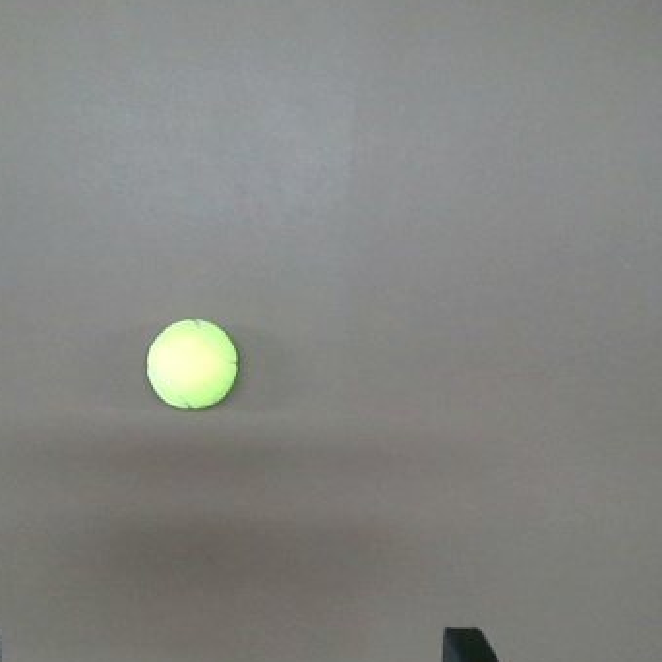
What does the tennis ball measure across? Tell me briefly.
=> From the image, the width of the tennis ball is estimated at 6.4 cm.
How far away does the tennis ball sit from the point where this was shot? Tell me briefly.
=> Looking through the camera, the tennis ball is about 53.6 cm away.
